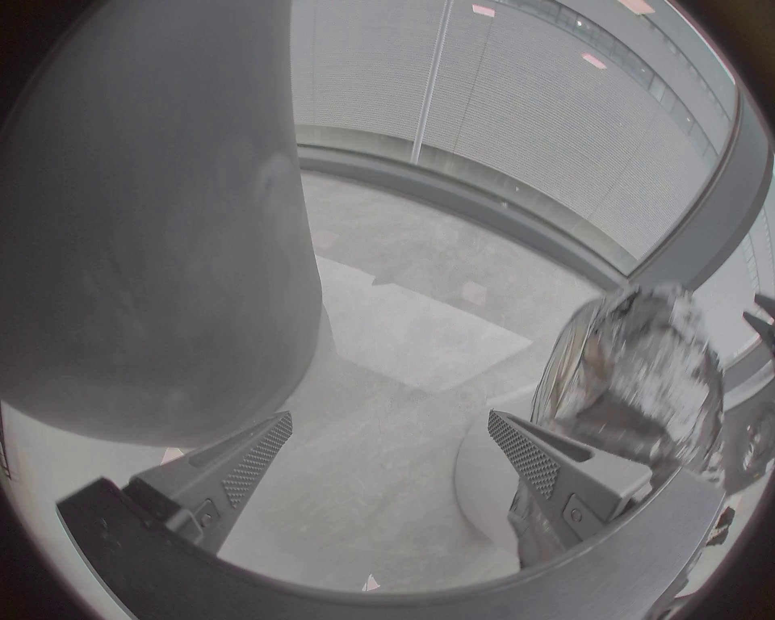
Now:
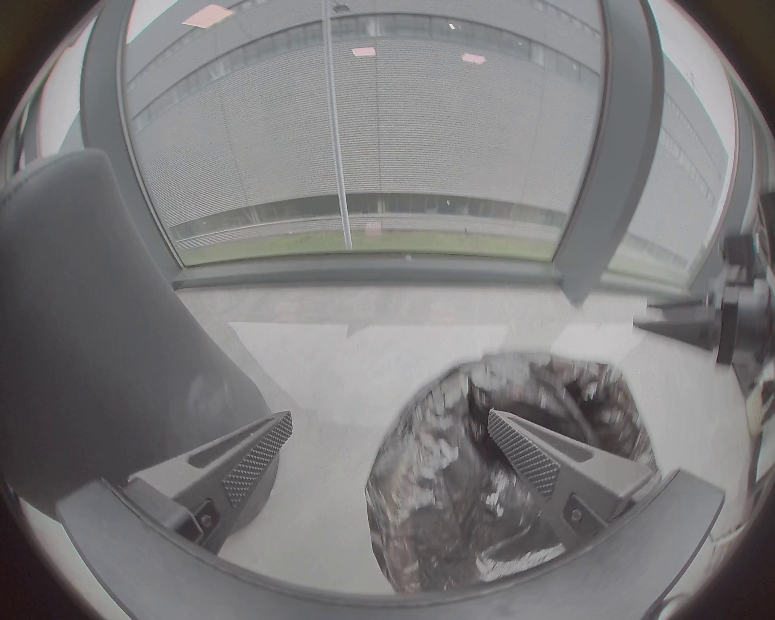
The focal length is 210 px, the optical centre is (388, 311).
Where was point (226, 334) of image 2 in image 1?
hidden
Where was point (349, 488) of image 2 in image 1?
[393, 420]
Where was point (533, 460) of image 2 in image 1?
on the gripper
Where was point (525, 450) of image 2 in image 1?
on the gripper
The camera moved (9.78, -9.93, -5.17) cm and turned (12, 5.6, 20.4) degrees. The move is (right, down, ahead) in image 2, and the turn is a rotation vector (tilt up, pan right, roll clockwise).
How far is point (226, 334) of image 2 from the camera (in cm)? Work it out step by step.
In image 1: hidden, so can't triangulate
Depth ≈ 46.8 cm
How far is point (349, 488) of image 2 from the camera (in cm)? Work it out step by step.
In image 1: (393, 420)
Lens distortion: too large to triangulate
Depth ≈ 25.7 cm
